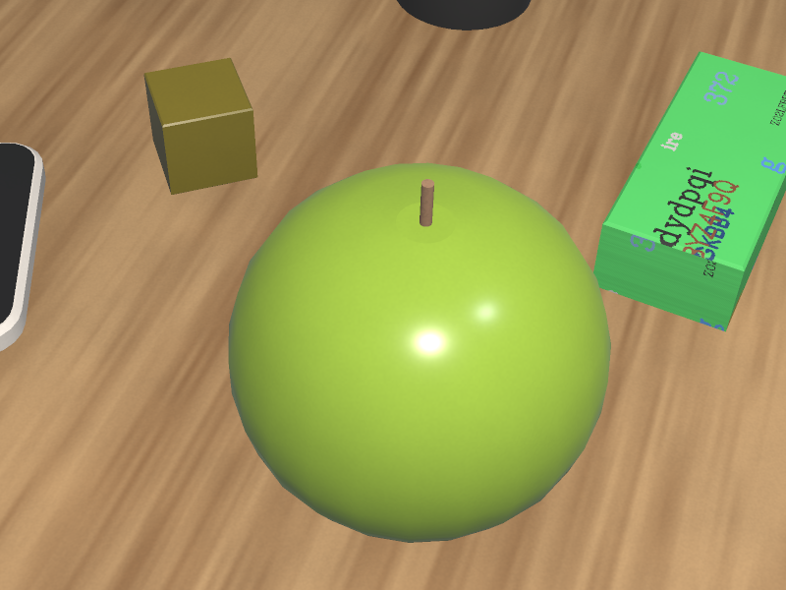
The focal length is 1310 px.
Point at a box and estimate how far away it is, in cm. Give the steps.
Location: (701, 195)
Edges: (638, 158), (774, 216)
Size in the image = sqrt((774 - 638)^2 + (216 - 158)^2) = 148 px
Physical size ≈ 3.9 cm
Distance = focal length * physical size / size in the image = 1310 * 3.9 / 148 = 34.5 cm
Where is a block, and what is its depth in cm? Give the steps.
Location: (201, 125)
Edges: (192, 65), (214, 185)
Size in the image = sqrt((214 - 192)^2 + (185 - 65)^2) = 122 px
Physical size ≈ 3.5 cm
Distance = focal length * physical size / size in the image = 1310 * 3.5 / 122 = 37.6 cm
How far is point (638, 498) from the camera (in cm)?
30.5
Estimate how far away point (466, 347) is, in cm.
24.6
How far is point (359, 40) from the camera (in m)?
0.429
